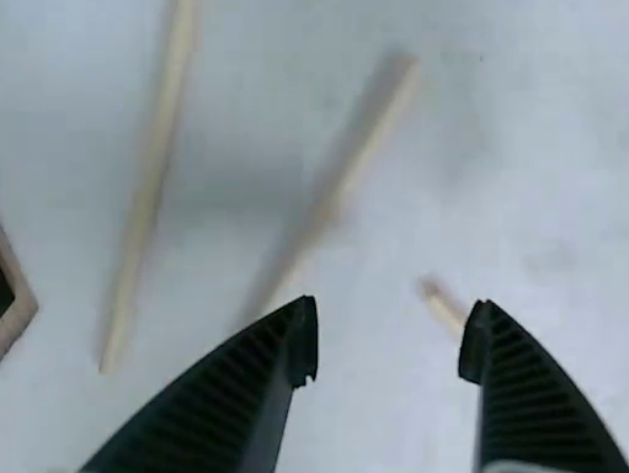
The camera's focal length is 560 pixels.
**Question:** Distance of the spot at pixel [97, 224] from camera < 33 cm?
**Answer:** yes

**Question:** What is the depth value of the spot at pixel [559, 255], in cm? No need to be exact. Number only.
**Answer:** 18

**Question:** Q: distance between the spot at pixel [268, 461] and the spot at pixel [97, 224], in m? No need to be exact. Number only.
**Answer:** 0.11

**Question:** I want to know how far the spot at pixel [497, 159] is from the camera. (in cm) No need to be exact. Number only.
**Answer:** 18

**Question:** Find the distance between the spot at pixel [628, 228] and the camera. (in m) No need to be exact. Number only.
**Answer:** 0.18

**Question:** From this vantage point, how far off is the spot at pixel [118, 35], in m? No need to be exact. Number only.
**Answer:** 0.17

